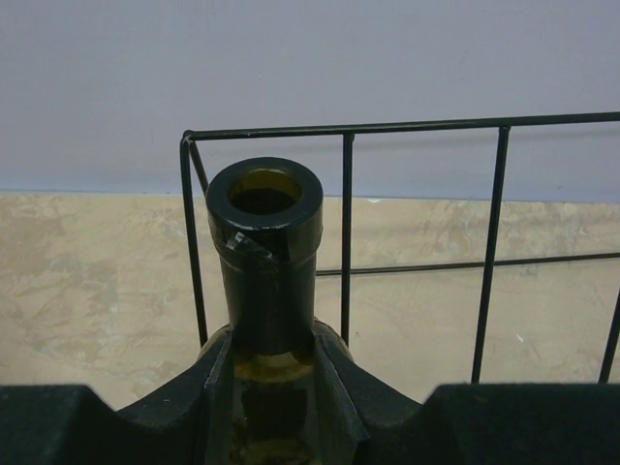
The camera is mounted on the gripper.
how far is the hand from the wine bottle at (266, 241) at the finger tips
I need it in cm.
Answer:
Approx. 6.0 cm.
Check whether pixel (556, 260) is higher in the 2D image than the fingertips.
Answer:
Yes.
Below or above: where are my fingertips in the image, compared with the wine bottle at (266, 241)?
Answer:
Below.
